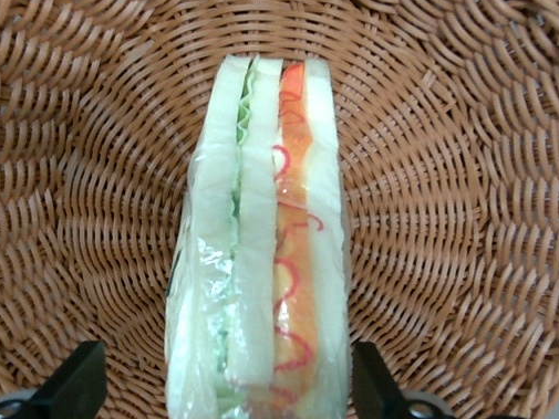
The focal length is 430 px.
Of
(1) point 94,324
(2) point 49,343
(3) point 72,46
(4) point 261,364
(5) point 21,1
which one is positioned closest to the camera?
(4) point 261,364

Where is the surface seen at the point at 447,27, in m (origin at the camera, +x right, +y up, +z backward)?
(0.072, 0.079, -0.187)

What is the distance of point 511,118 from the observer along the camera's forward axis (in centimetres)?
19.2

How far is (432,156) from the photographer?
0.695ft

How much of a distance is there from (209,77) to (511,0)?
128mm

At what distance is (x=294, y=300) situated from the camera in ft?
0.398

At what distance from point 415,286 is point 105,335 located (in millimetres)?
169

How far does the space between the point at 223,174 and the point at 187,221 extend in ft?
0.066

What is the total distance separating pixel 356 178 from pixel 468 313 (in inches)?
3.60

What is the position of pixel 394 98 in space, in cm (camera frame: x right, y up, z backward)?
(5.5, 5.3, -20.6)

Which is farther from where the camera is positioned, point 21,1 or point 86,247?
point 86,247

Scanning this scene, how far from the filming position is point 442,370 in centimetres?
22.2

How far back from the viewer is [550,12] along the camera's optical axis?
0.157m

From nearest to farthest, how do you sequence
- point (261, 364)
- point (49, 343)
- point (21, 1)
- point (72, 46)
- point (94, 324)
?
point (261, 364), point (21, 1), point (72, 46), point (49, 343), point (94, 324)

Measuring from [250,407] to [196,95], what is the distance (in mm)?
146

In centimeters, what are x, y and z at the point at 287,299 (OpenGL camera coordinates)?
(0.2, -2.5, -12.1)

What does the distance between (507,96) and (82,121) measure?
198 millimetres

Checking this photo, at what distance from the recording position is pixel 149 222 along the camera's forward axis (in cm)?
21.7

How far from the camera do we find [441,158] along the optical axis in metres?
0.212

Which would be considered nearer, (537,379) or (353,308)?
(537,379)

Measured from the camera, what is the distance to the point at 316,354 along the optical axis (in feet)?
0.379

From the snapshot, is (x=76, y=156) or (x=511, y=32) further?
(x=76, y=156)

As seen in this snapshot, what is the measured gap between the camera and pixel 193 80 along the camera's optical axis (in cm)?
20.3
